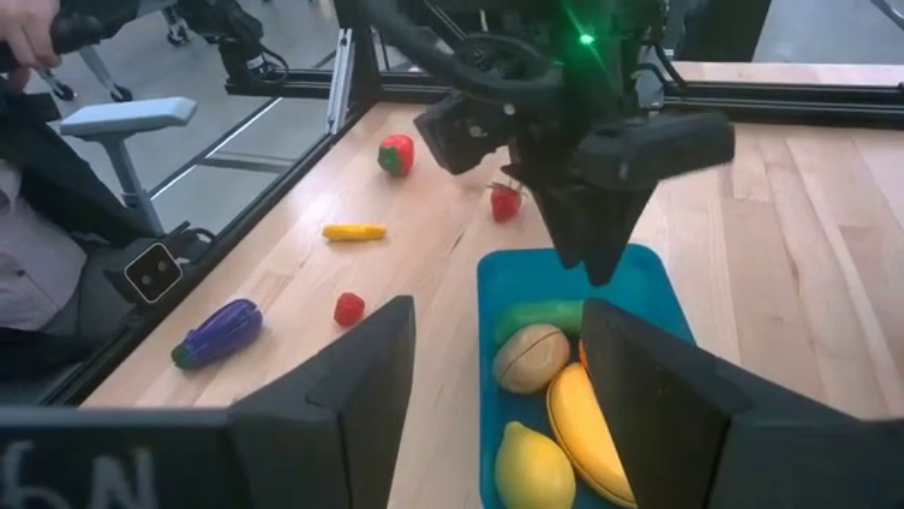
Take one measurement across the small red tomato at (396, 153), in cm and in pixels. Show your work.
Real size ≈ 4.8 cm
Edge pixels: (396, 135), (396, 176)
Apparent size = 176 − 135 = 41 px
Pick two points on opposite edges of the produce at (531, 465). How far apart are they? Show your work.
Real size ≈ 4.1 cm
Edge pixels: (496, 465), (569, 465)
Apparent size = 569 − 496 = 73 px
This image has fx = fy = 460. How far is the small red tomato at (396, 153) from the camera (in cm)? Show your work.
Distance = focal length × real size ÷ apparent size = 460 × 4.8 ÷ 41 = 53.9 cm
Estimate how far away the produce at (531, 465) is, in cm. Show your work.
Distance = focal length × real size ÷ apparent size = 460 × 4.1 ÷ 73 = 25.8 cm
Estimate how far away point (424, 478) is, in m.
0.30
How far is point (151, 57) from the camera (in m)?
4.11
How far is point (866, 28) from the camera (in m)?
2.91
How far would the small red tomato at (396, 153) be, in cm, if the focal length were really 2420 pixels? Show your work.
Distance = focal length × real size ÷ apparent size = 2420 × 4.8 ÷ 41 = 283.3 cm
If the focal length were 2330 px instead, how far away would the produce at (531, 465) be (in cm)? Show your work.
Distance = focal length × real size ÷ apparent size = 2330 × 4.1 ÷ 73 = 130.9 cm
